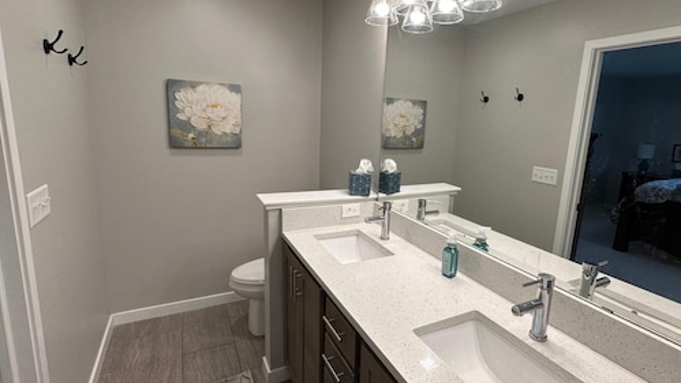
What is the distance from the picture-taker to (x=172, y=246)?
283cm

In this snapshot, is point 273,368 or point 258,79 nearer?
point 273,368

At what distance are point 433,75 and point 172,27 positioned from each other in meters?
1.89

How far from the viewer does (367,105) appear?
7.43 ft

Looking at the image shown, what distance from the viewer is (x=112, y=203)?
262 centimetres

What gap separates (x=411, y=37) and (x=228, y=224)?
2.01 m

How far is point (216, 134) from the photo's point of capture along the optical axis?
2733 millimetres

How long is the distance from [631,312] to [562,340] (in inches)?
8.1

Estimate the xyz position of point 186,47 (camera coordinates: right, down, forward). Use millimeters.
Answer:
(-1073, -1028, 2569)

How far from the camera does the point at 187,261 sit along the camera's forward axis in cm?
290

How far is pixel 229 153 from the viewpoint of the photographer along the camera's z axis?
9.24 feet

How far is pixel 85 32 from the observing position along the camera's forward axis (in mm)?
2342

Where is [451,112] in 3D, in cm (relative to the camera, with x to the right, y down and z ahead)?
(52, -37, 156)

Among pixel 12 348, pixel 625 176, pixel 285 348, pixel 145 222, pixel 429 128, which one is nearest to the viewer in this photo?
pixel 625 176

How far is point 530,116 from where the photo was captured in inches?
46.8

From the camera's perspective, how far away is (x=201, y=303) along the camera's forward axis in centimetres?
298

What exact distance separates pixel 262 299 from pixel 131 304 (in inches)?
43.3

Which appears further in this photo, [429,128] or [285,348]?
[285,348]

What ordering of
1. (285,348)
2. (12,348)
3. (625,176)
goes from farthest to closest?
(285,348)
(12,348)
(625,176)

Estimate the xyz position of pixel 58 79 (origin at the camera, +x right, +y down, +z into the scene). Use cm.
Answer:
(-132, -53, 178)

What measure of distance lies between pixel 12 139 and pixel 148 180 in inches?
57.2

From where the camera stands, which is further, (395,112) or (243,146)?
(243,146)

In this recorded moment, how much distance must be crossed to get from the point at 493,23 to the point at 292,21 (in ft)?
6.26
